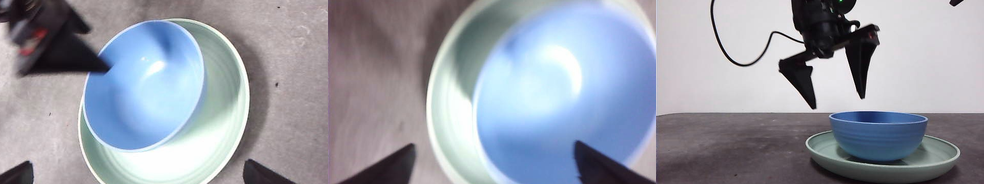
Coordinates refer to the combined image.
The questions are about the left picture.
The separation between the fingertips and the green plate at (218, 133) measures 0.176m.
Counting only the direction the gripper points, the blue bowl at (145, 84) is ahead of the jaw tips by 0.222m.
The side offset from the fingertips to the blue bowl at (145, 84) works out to 0.008m to the right.
